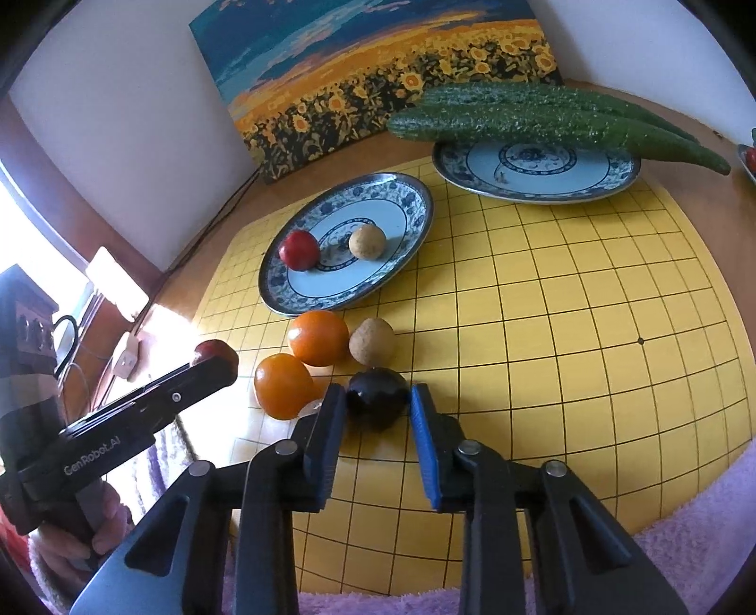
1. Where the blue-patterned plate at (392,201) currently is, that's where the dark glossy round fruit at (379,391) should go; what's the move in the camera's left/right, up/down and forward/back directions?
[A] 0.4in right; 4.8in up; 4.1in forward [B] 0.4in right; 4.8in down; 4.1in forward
[A]
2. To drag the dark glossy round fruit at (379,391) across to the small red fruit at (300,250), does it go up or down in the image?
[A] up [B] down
[A]
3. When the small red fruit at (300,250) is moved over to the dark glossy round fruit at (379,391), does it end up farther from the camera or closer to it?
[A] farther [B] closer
[B]
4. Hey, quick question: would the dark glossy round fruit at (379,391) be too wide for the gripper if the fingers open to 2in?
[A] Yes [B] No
[B]
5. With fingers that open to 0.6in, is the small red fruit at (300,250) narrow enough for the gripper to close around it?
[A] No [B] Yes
[A]
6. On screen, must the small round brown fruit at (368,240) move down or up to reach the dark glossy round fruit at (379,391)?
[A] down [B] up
[A]
